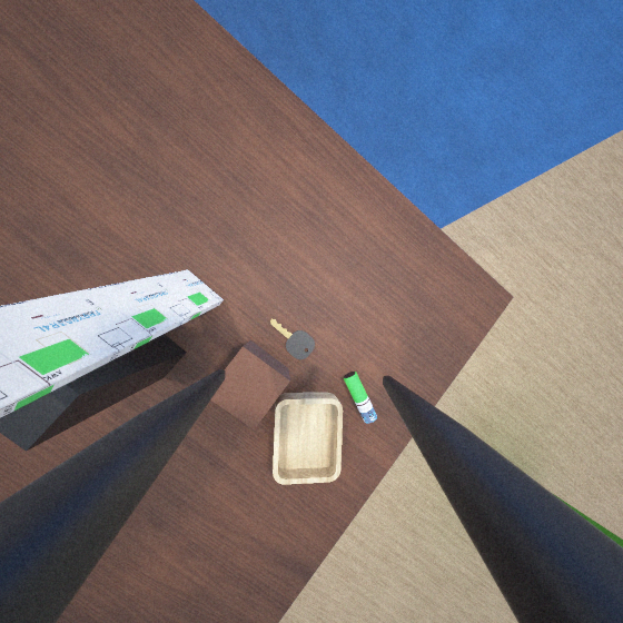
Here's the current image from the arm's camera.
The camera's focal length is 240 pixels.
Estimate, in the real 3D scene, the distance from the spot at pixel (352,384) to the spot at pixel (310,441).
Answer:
70 millimetres
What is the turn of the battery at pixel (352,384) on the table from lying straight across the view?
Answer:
64°
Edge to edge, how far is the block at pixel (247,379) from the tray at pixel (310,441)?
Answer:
9 millimetres
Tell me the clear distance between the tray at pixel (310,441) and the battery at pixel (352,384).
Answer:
14 millimetres
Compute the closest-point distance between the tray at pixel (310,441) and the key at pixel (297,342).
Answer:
33 millimetres
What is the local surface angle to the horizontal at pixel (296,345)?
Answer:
0°
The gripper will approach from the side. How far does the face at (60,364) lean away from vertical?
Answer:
24°
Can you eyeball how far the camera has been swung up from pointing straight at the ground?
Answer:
7°
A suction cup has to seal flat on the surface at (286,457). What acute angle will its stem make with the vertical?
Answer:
0°
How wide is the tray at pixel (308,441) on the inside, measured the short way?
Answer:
54 millimetres
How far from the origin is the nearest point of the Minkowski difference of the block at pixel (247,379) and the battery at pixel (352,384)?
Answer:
55 millimetres
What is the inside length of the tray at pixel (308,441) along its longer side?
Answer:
68 millimetres
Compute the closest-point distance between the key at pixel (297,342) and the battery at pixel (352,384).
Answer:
41 millimetres
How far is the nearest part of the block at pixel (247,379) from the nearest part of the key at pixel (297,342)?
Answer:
12 millimetres
